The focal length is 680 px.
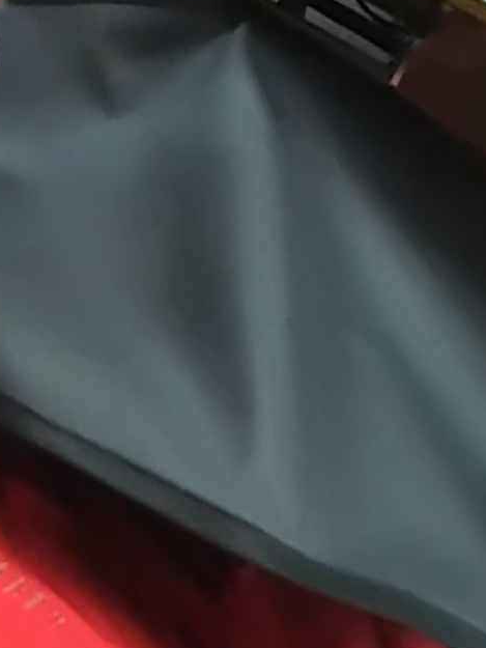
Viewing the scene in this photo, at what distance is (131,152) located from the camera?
352 mm

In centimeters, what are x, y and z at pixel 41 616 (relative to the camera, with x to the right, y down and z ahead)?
(-8.8, 12.5, 27.9)

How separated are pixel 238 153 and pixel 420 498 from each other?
170 millimetres

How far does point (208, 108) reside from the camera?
340mm

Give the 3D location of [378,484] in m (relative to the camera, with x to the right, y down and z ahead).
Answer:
(0.049, 0.062, 0.267)

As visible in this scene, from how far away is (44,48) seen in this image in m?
0.396

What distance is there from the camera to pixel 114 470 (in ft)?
0.798

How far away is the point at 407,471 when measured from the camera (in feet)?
0.926

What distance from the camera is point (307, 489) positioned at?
0.819 ft

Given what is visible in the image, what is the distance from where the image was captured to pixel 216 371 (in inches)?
10.51

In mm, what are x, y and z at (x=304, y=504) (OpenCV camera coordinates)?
(20, 64, 245)

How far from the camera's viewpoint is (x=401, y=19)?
106.3cm

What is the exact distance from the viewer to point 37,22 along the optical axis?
400 mm
